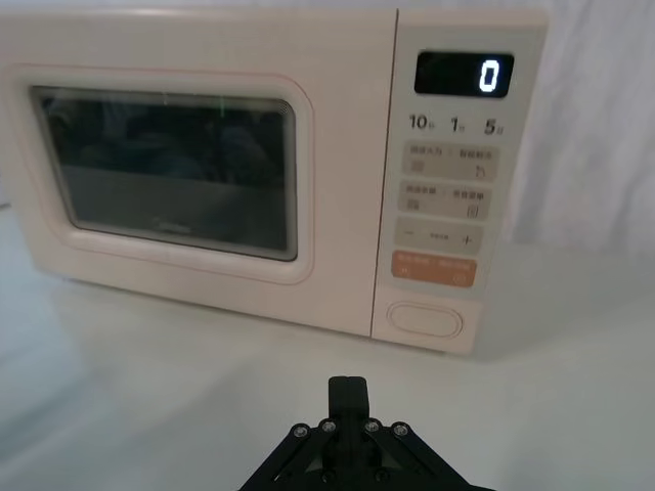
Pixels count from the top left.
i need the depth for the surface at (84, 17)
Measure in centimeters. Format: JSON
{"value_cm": 26.8}
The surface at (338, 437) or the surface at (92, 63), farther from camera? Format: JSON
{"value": "surface at (92, 63)"}
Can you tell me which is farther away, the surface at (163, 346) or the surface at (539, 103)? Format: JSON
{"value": "surface at (539, 103)"}
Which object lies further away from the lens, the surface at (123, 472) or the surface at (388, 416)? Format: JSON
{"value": "surface at (388, 416)"}
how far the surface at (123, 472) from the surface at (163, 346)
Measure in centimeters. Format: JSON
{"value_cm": 11.0}
